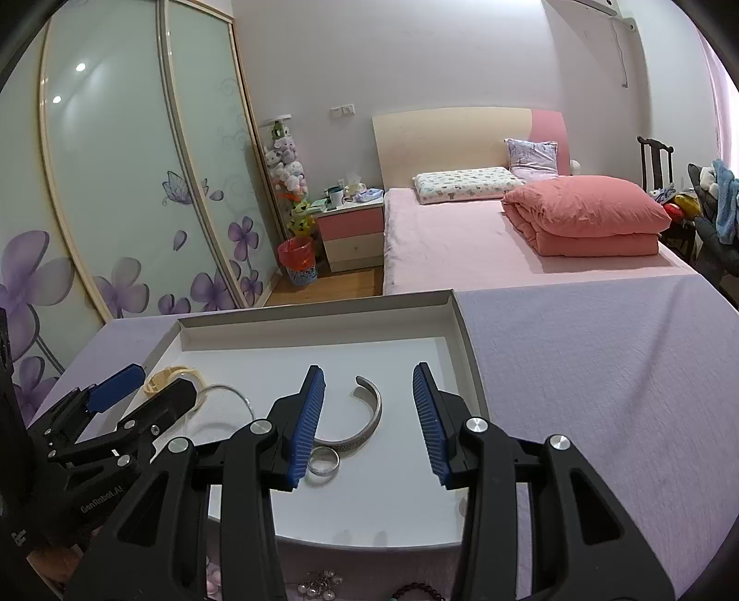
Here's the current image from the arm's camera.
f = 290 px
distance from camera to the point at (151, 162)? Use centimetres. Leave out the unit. 90.1
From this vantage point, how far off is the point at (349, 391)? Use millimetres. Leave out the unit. 218
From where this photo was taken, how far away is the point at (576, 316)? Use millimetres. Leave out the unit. 230
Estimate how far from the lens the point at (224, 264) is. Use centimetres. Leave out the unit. 144.7
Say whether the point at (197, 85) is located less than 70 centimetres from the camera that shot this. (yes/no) No
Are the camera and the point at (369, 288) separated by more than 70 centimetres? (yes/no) Yes
